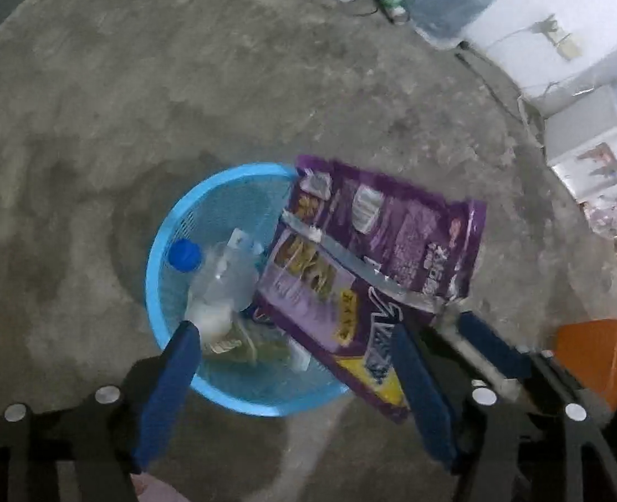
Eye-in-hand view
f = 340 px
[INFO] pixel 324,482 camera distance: 50 cm
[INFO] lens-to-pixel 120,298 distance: 45 cm
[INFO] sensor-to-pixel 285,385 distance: 34 cm
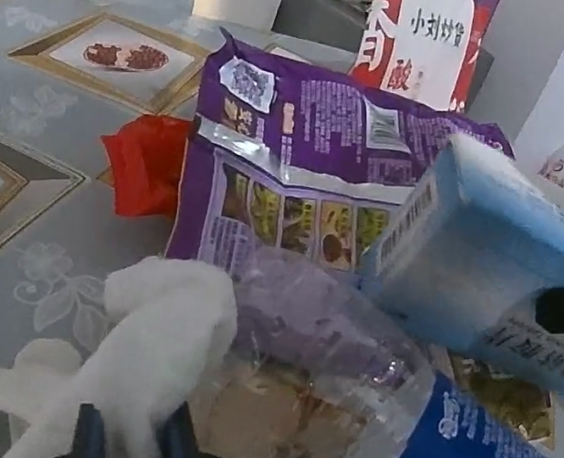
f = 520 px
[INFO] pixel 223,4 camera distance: 101 cm
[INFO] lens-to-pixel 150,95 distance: 33 cm
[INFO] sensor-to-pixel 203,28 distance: 45 cm
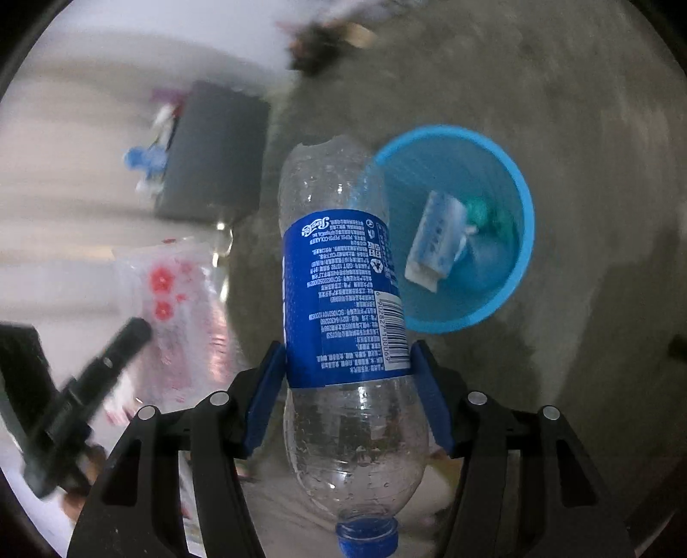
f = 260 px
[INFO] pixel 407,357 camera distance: 10 cm
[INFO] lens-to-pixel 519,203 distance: 21 cm
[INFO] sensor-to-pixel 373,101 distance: 60 cm
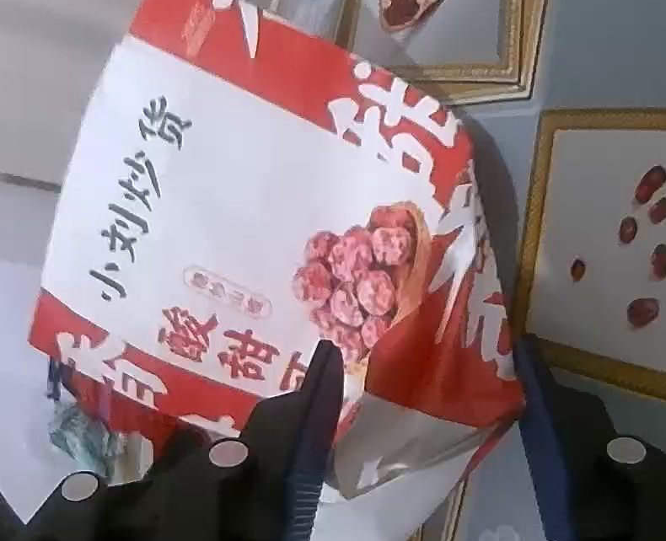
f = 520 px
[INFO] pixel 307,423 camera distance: 9 cm
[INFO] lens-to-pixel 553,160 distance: 15 cm
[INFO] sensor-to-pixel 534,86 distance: 16 cm
